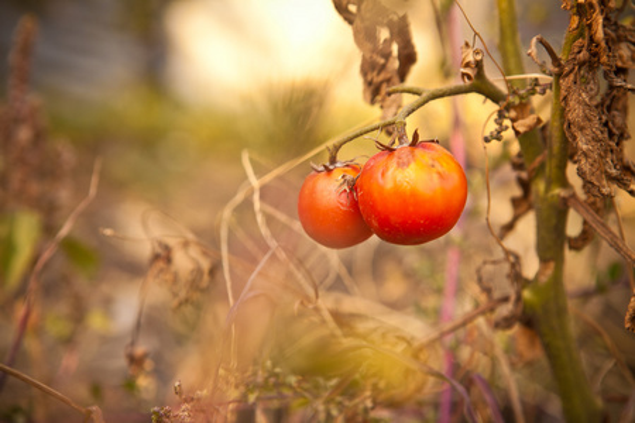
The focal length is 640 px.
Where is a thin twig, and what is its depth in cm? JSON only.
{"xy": [463, 320], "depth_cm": 44.7}
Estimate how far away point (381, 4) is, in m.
0.392
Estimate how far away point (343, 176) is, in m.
0.348
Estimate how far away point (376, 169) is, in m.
0.325
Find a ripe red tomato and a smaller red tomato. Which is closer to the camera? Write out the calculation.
Ripe red tomato: at (412, 193), depth ≈ 31.7 cm
Smaller red tomato: at (332, 209), depth ≈ 34.8 cm
Depths: 31.7 < 34.8
Answer: ripe red tomato
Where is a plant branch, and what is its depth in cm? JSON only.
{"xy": [424, 100], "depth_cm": 32.7}
